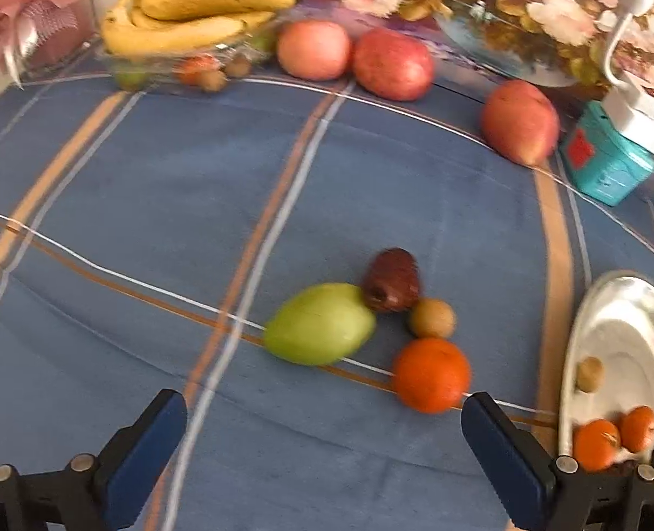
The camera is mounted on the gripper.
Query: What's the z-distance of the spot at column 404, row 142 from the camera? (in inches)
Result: Looks like 9.9 in.
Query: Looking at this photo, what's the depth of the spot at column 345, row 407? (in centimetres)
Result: 16.0 cm, roughly.
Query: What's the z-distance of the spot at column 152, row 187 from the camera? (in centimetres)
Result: It's 21.4 cm away.
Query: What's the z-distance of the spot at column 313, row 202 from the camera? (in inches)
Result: Roughly 8.5 in from the viewpoint.
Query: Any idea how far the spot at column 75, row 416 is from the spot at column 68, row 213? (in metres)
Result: The distance is about 0.154 m.
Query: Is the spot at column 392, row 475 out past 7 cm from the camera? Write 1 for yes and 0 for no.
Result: 1
